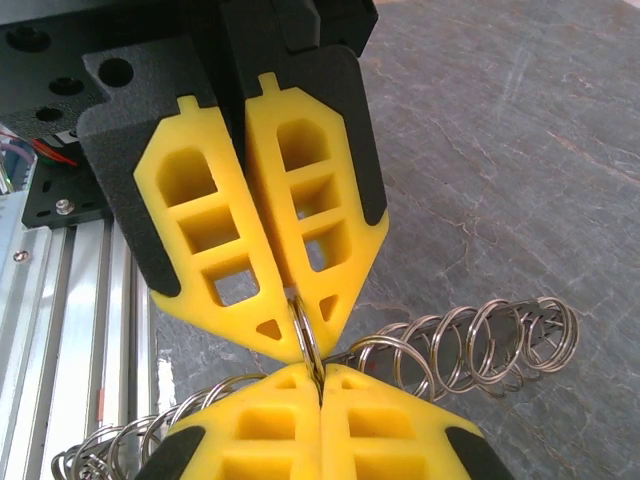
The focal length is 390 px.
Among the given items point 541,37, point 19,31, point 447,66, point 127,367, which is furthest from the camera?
point 541,37

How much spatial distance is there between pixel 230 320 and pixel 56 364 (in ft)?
0.759

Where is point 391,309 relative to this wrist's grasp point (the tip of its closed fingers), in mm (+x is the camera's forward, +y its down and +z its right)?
(175, 15, 46)

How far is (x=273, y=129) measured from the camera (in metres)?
0.084

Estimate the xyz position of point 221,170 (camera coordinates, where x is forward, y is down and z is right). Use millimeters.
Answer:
(82, -14, -21)

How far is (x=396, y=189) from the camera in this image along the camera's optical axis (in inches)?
13.49

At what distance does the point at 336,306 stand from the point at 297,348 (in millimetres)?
14

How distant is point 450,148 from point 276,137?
0.327 m

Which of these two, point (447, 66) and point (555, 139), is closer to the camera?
point (555, 139)

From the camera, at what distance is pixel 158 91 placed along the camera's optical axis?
7.8 centimetres

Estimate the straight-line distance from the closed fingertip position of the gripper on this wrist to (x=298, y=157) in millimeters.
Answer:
56

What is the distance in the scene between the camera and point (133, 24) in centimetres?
7.7

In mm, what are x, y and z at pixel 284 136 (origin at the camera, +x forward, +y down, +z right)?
(89, -23, -9)

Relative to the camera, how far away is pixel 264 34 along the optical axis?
0.081m

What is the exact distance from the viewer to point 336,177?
0.294 feet

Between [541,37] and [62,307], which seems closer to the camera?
[62,307]

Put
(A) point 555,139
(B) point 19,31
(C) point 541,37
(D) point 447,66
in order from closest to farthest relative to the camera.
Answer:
(B) point 19,31
(A) point 555,139
(D) point 447,66
(C) point 541,37

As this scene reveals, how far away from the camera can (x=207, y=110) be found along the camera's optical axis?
0.262 ft

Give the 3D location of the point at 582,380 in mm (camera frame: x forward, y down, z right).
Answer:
(236, 88, 157)

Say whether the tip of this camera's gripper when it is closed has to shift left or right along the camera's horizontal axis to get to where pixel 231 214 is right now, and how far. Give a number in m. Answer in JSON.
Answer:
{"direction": "left", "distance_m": 0.021}

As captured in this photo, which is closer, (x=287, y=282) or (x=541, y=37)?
(x=287, y=282)

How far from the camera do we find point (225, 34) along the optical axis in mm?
81

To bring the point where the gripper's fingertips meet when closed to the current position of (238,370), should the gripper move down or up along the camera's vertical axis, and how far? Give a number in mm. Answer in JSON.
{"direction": "down", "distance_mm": 48}

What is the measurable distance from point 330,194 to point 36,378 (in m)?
0.255

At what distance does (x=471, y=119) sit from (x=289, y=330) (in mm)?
383

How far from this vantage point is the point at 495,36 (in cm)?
52.8

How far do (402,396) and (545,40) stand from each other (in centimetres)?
60.2
